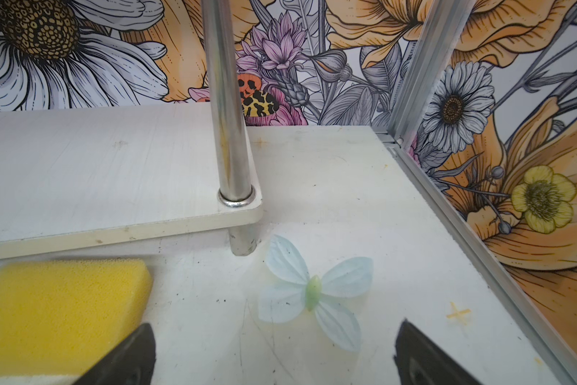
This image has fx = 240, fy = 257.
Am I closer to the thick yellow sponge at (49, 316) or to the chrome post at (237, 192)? The chrome post.
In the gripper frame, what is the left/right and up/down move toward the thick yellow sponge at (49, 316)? Left 159 mm and down 59 mm.
